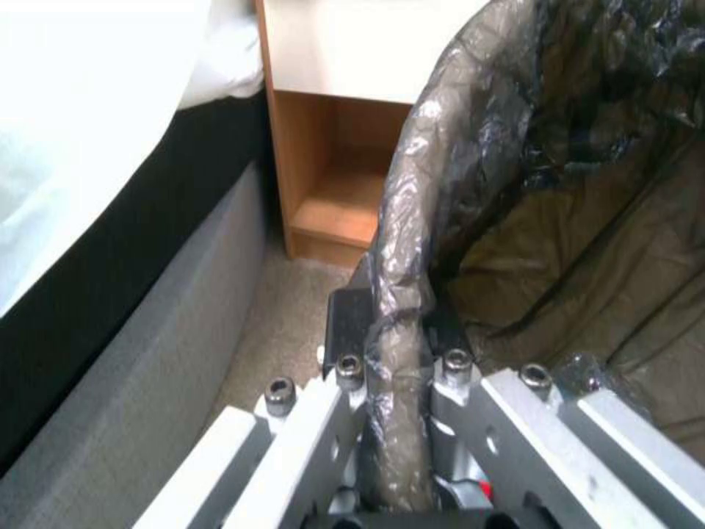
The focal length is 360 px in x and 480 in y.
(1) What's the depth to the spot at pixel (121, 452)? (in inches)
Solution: About 14.0 in from the camera.
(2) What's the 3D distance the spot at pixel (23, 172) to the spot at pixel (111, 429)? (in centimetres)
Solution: It's about 21.7 cm.
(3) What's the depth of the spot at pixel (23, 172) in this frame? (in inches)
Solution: Roughly 7.7 in.
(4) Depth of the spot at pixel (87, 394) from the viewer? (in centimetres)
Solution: It's 32.7 cm away.
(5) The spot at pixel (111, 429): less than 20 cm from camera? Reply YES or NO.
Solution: NO
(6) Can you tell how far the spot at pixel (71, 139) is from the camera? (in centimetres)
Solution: I'd say 21.2 cm.
